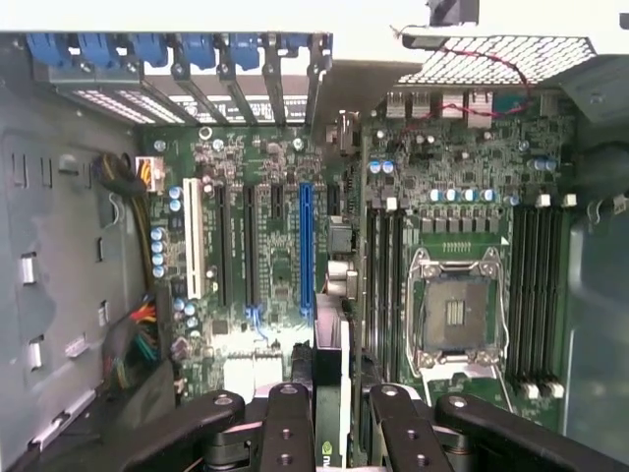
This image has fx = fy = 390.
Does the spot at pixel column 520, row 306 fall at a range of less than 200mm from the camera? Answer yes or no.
No
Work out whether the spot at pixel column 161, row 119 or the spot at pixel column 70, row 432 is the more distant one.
Looks like the spot at pixel column 161, row 119.
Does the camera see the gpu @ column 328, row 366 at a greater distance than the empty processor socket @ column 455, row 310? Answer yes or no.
No
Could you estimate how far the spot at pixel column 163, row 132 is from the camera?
It's roughly 279mm from the lens.
